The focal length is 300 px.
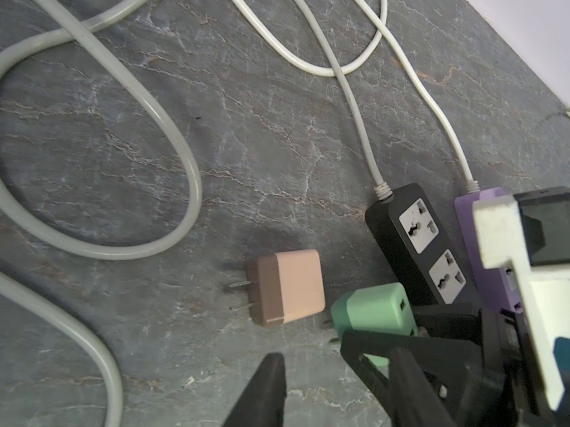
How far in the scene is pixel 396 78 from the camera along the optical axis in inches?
12.24

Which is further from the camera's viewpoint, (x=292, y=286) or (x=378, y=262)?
(x=378, y=262)

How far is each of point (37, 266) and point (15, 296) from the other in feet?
0.053

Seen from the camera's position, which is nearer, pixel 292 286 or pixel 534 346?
pixel 534 346

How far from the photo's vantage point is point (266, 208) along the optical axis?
9.23 inches

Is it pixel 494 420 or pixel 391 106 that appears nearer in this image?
pixel 494 420

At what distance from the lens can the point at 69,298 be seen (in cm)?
18.7

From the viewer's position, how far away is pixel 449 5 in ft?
1.232

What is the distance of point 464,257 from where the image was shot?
302mm

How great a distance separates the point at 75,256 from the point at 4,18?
0.442 feet

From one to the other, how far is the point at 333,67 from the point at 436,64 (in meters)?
0.166

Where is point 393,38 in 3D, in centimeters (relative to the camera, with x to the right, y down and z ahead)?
(11.5, -17.3, 30.0)

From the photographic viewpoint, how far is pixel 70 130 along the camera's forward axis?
0.200 m

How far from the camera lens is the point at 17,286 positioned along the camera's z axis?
0.572 feet

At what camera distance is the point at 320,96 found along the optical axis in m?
0.270

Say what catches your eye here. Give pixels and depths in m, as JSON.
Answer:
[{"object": "table", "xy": [267, 141], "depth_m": 0.244}, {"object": "black strip", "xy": [417, 235], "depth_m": 0.245}]

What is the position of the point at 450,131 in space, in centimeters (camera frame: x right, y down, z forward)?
(18.4, -8.5, 31.0)

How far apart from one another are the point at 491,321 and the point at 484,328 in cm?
1.1
